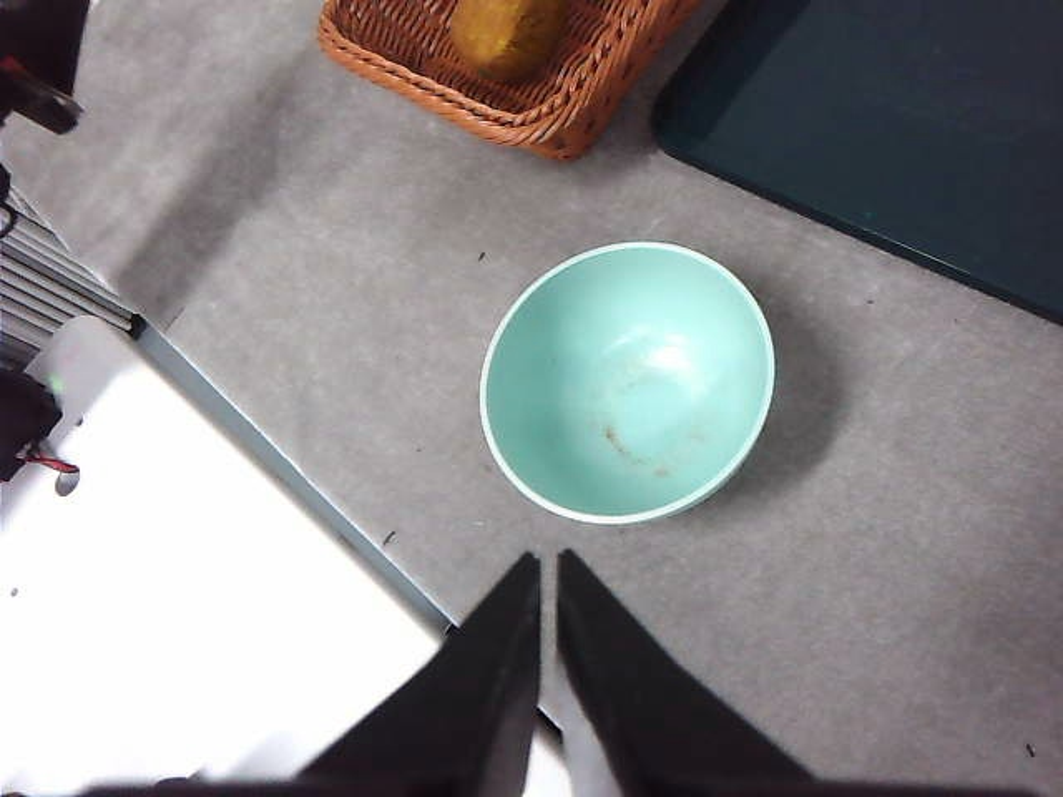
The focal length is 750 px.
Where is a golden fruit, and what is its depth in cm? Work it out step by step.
Pixel: (509, 34)
Edges: (452, 41), (560, 41)
Span in the image = 560 - 452 = 108 px
Real span ≈ 6.0 cm
Depth = focal length × real span / span in the image = 750 × 6.0 / 108 = 41.7 cm
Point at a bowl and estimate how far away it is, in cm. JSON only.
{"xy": [628, 384], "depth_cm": 35.3}
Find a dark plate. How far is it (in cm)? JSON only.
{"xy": [897, 133], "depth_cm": 34.8}
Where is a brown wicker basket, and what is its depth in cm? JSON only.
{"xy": [565, 93], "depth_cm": 34.7}
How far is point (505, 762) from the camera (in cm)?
8.5
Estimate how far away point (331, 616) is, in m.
0.365
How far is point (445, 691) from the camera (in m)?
0.080
